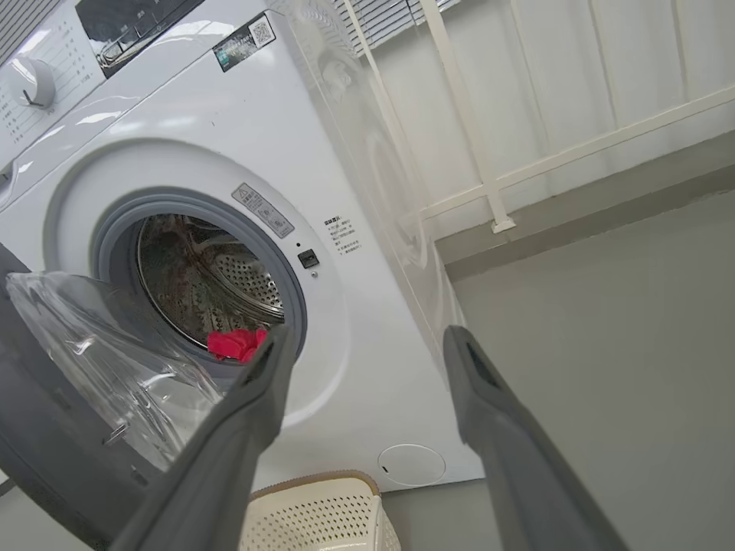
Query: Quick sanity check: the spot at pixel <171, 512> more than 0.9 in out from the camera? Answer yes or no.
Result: Yes.
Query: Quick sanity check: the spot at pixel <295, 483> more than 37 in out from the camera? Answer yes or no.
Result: No.
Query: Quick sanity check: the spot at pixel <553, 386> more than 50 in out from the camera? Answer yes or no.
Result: No.
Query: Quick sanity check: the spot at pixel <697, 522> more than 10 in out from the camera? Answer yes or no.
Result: Yes.
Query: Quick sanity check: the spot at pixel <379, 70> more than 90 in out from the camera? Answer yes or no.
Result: No.
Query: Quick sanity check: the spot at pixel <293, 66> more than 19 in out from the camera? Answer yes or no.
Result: No.
